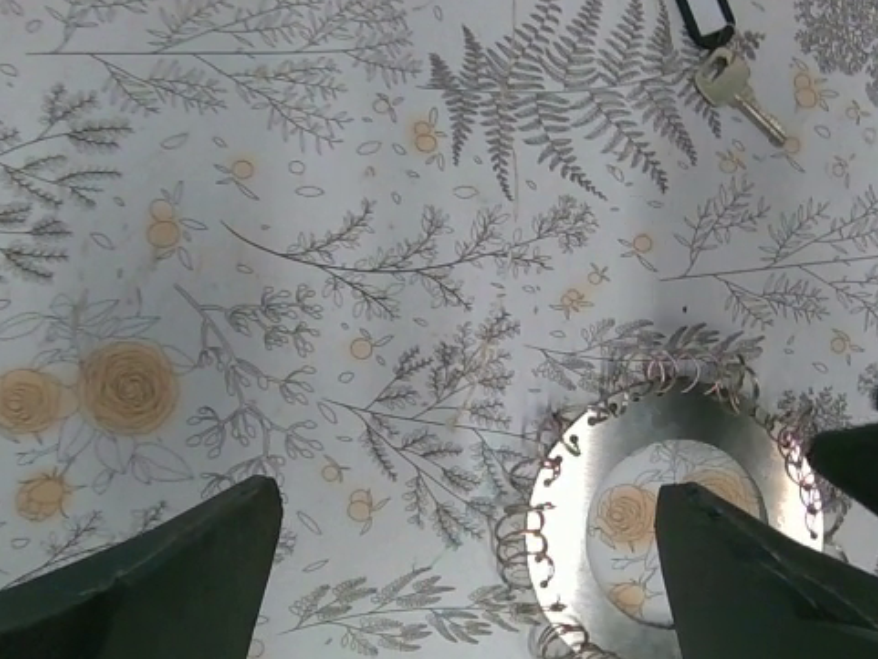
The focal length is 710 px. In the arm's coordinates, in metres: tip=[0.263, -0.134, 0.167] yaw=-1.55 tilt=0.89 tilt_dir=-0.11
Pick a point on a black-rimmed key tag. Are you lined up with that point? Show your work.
Black-rimmed key tag: at (700, 17)
Spot straight below the gripper: (412, 454)
Offset right in the picture ≈ 0.130 m
Offset up in the picture ≈ 0.200 m
Picture right, in the arm's axes = (cos(yaw), sin(yaw)) = (cos(-1.55), sin(-1.55)) = (0.021, -1.000)
Picture up, in the arm's axes = (-sin(yaw), cos(yaw)) = (1.000, 0.021)
Move = offset right · picture right + offset up · picture up = 0.130 · (0.021, -1.000) + 0.200 · (1.000, 0.021) = (0.203, -0.126) m
Target = tip + move = (0.263, -0.134) + (0.203, -0.126) = (0.466, -0.260) m
Length of the move = √(0.203² + (-0.126)²) = 0.239 m
Lined up (within 0.02 m)? 0.239 ≥ 0.02, so no
